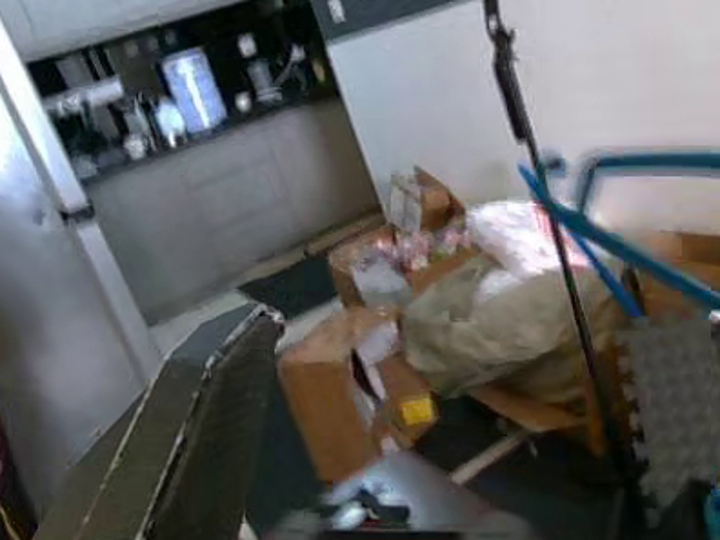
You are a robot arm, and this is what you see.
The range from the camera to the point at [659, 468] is 119.4 cm.
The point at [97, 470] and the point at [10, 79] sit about 178.9 cm from each other.
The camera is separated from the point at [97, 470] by 8.0 cm.
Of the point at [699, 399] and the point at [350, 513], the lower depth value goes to the point at [350, 513].
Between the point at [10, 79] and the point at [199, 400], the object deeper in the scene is the point at [10, 79].
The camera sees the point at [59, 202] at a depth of 173.8 cm.
